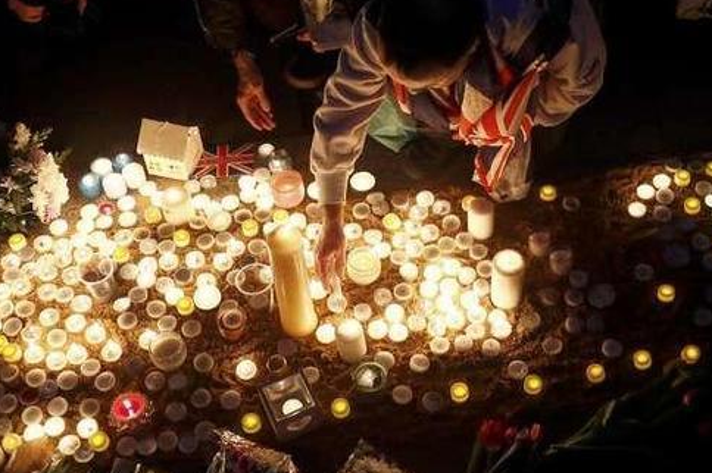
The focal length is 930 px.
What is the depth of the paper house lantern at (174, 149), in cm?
377.9
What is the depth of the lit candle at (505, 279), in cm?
341.4
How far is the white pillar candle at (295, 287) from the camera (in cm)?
322.3
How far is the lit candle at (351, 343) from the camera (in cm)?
333.0
